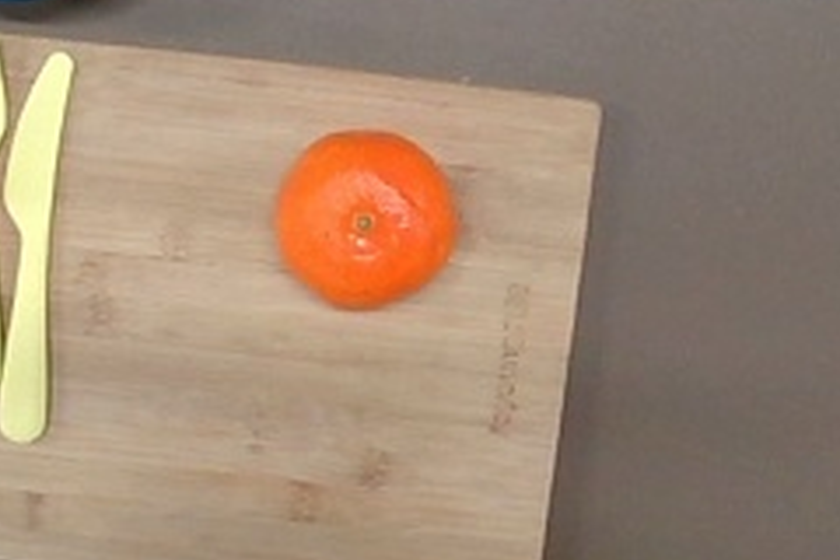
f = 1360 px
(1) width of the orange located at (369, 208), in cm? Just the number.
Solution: 7.2
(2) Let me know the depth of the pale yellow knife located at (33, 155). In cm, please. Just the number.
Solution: 59.2
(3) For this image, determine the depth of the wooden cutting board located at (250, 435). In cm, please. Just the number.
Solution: 61.2
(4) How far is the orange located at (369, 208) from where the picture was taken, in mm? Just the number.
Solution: 541
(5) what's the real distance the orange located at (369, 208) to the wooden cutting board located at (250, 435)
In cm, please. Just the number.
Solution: 13.4
